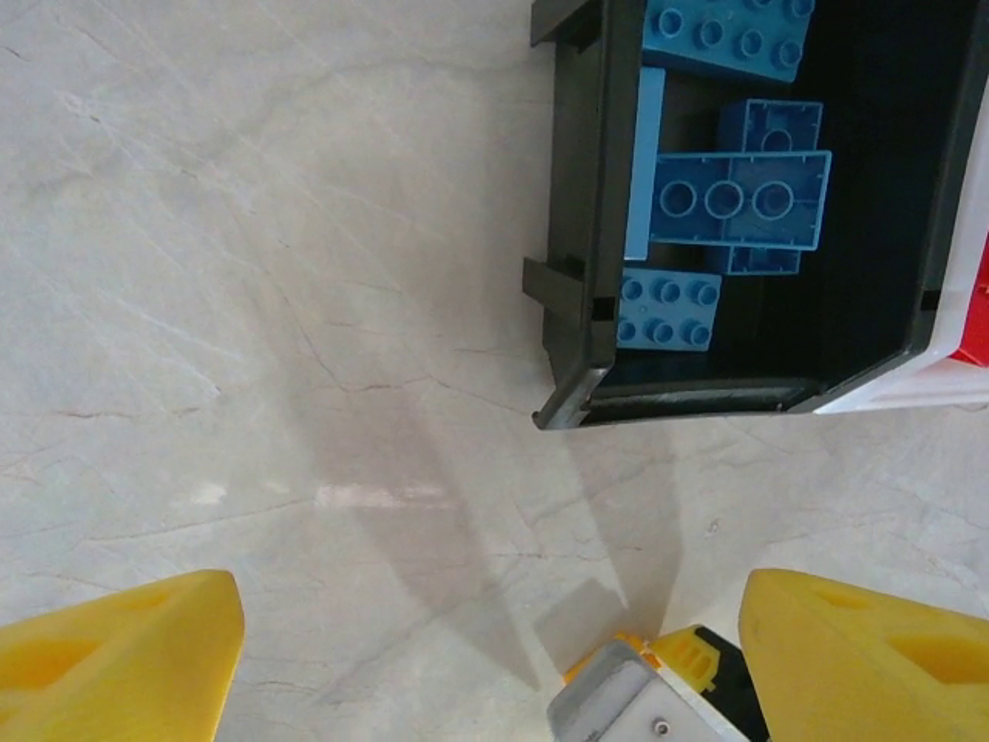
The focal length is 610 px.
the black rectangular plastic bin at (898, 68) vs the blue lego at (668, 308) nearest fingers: the blue lego
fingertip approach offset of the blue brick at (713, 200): 0.153 m
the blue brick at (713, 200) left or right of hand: right
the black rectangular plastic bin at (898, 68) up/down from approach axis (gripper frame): up by 0.076 m
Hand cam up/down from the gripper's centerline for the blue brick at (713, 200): up
